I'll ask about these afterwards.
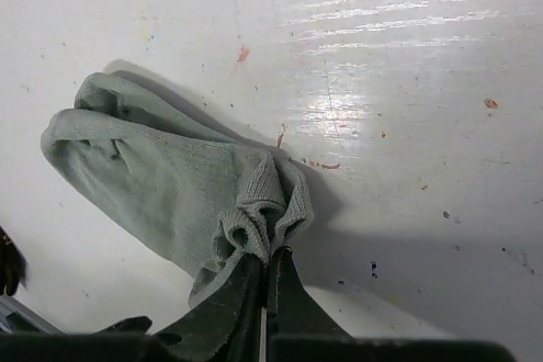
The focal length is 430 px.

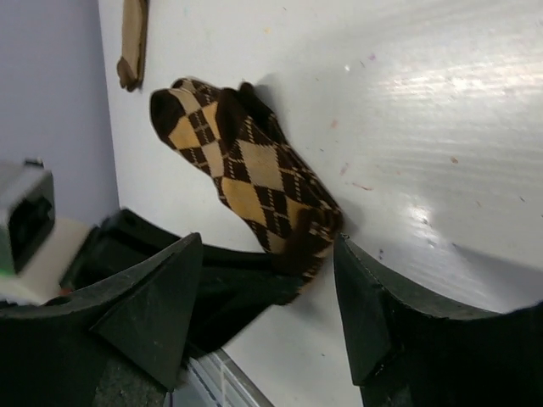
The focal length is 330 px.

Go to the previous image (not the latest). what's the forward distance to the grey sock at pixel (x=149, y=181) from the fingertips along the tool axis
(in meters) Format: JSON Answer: {"estimate_m": 0.04}
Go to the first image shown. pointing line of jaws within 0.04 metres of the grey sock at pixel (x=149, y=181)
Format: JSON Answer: {"estimate": false}
